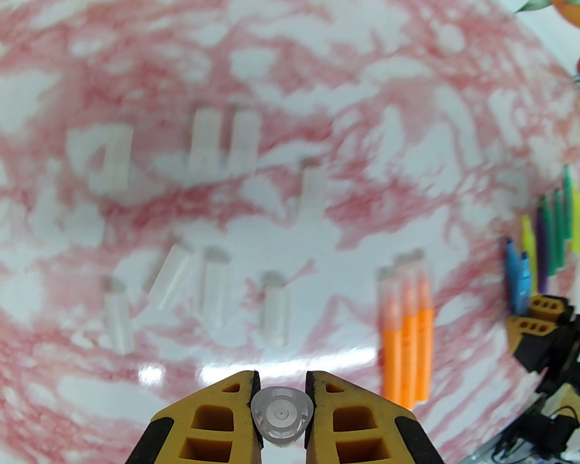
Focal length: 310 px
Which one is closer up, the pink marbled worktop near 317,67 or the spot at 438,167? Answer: The pink marbled worktop near 317,67
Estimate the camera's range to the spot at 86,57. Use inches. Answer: 5 in
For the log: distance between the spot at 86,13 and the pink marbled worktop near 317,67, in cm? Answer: 18 cm
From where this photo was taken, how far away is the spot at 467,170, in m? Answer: 0.23 m
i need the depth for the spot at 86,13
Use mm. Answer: 133 mm
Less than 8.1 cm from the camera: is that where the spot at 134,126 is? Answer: No
